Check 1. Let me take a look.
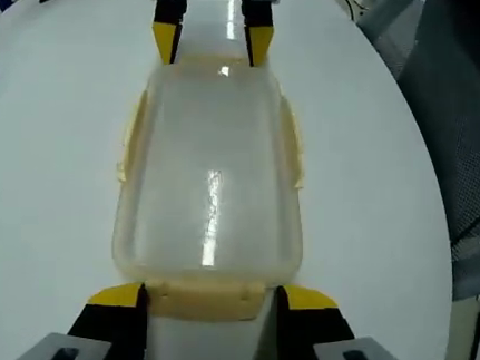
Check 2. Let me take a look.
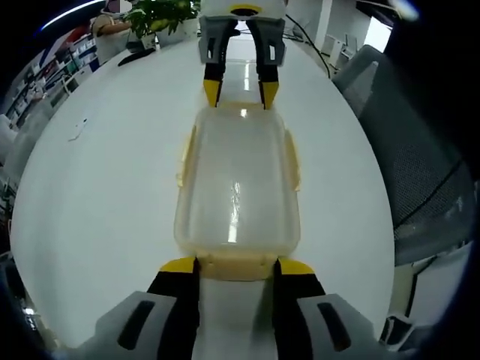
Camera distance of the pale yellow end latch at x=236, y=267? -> Around 10.7 cm.
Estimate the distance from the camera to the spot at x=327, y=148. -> Around 18.2 cm.
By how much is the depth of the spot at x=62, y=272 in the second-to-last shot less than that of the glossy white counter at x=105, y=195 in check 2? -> 3.5 cm.
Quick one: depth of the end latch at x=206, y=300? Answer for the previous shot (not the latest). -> Around 10.8 cm.
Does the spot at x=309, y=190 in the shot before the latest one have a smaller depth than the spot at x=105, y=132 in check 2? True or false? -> True.
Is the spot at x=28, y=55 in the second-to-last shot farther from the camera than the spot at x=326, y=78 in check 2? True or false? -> False.
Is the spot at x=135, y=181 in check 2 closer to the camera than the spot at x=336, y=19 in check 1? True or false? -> True.
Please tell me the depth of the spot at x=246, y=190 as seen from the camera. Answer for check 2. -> Around 14.2 cm.
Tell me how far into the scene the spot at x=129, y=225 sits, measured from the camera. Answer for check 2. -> Around 13.2 cm.
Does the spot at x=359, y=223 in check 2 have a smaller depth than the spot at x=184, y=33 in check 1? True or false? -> True.
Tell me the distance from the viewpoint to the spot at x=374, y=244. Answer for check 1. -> Around 14.4 cm.
